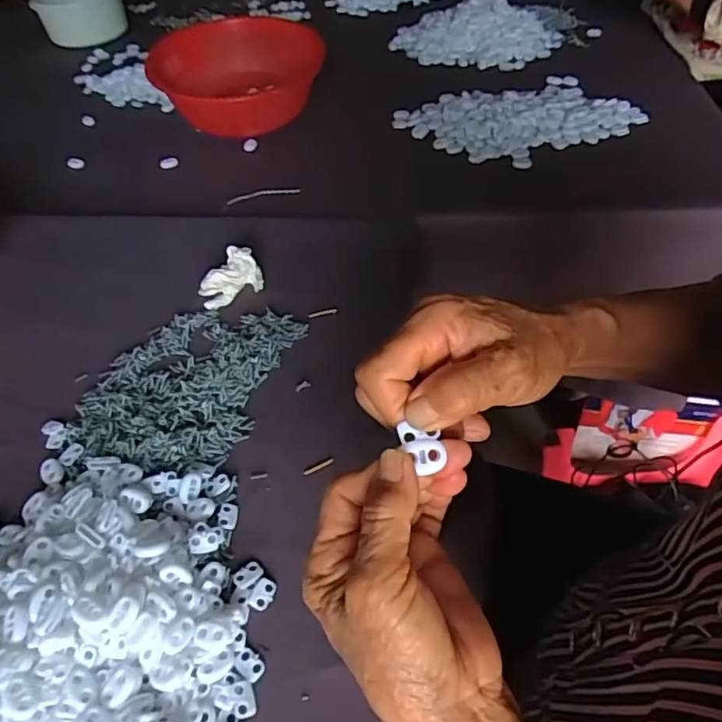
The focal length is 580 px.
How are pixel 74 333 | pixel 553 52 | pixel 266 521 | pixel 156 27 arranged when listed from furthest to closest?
pixel 156 27 → pixel 553 52 → pixel 74 333 → pixel 266 521

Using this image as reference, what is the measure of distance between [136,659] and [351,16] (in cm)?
116.3

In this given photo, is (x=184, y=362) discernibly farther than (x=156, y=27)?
No

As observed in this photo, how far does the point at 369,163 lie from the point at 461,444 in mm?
542

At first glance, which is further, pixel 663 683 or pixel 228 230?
pixel 228 230

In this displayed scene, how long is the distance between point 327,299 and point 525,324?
12.32 inches

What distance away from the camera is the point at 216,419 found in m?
0.46

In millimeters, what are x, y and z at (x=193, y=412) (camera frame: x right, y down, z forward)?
(-134, 41, 471)

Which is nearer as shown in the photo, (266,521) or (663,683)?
(663,683)

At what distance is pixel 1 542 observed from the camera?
1.326 ft

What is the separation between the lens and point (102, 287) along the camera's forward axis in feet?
1.91

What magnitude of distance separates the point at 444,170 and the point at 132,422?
1.554 ft

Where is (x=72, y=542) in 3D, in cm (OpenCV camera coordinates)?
(-18.0, 11.3, 37.0)

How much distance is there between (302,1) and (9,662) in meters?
1.22

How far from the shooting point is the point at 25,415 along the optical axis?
487 millimetres

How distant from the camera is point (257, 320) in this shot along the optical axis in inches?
20.99

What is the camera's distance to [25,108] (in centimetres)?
89.6

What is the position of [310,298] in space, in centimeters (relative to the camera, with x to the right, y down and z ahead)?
(-4.7, -6.0, 55.1)

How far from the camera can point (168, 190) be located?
748mm

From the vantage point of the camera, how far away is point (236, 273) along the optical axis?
1.817 feet

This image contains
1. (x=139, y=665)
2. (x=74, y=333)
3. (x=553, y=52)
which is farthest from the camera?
(x=553, y=52)

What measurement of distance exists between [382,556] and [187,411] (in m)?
0.29

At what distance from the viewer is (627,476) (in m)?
0.92
